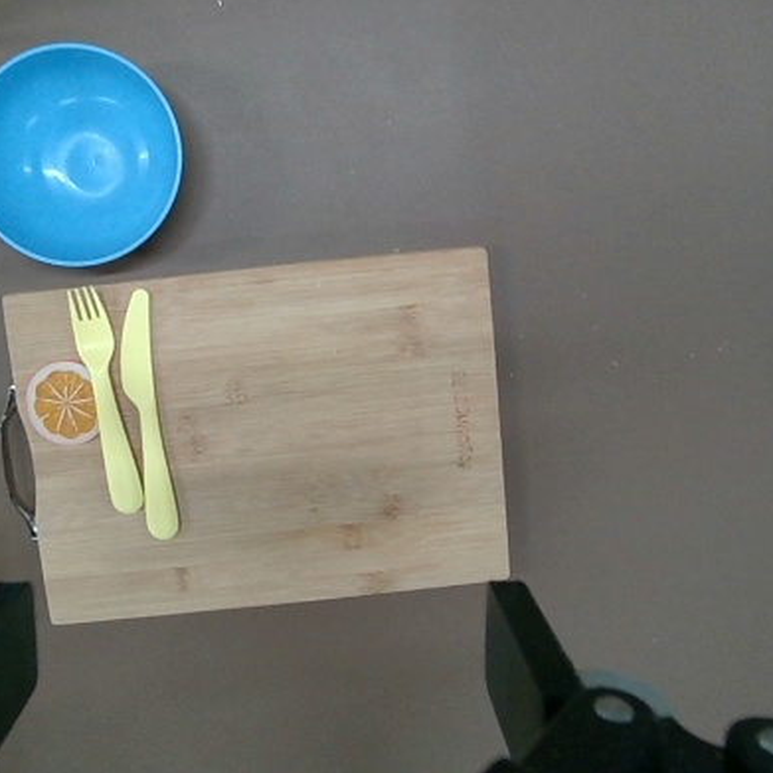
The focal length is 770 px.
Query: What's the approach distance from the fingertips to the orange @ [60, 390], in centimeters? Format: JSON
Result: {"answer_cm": 35.4}
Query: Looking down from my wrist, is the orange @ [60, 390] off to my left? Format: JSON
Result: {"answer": true}
